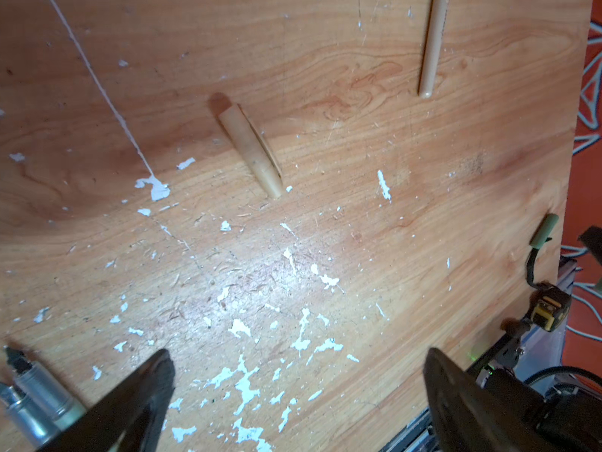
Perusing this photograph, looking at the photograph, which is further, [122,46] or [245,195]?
[245,195]

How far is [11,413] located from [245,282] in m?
0.129

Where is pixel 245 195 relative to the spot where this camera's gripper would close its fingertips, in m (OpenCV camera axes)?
(-0.034, -0.066, 0.067)

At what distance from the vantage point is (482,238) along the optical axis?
0.317 meters

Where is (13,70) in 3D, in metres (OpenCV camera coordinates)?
(-0.123, -0.062, 0.103)

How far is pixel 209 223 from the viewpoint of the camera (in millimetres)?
157

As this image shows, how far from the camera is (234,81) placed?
0.479 ft

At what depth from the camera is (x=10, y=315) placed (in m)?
0.121

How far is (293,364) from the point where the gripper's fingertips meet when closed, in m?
0.132

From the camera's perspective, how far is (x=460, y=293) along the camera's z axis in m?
0.320

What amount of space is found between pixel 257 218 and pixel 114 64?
10.6 cm

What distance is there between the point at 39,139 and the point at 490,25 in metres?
0.357

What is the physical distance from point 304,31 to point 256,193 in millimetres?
101

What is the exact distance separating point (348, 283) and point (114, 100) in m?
0.200

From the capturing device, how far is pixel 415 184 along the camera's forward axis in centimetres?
23.9

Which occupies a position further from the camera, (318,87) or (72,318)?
(318,87)

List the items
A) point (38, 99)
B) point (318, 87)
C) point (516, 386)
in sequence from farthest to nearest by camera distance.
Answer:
point (516, 386), point (318, 87), point (38, 99)

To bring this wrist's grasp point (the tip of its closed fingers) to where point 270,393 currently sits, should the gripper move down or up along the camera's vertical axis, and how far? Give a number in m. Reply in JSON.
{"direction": "down", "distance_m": 0.080}

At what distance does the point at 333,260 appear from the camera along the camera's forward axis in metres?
0.212

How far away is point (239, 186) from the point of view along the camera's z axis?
0.161m

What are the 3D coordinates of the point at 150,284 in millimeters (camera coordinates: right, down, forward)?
(-89, 32, 148)

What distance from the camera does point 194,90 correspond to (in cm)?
13.7

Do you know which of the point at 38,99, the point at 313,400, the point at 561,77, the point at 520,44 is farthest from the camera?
the point at 561,77

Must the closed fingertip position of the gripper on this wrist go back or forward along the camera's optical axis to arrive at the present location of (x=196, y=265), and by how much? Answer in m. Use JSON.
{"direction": "forward", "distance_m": 0.062}

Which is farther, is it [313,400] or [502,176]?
[502,176]

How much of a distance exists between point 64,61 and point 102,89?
0.016m

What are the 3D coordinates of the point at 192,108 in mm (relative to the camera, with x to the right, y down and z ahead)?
(-61, -62, 138)
